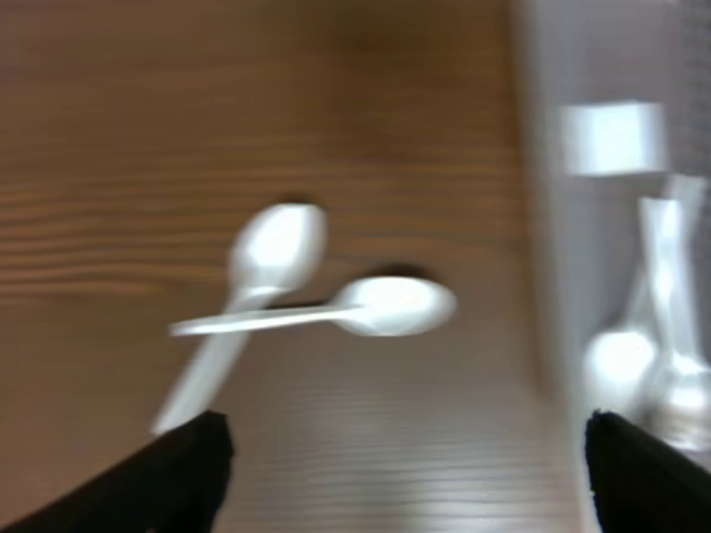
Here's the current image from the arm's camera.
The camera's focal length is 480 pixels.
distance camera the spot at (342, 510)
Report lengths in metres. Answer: Roughly 0.320m
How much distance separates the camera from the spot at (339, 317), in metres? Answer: Roughly 0.308m
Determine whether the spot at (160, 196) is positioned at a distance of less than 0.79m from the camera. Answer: Yes
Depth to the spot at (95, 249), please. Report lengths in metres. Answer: Roughly 0.330m
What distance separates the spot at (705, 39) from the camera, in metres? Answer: Roughly 0.274m
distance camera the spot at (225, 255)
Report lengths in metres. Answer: Roughly 0.323m
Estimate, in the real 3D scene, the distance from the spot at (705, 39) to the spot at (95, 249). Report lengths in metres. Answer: Roughly 0.409m
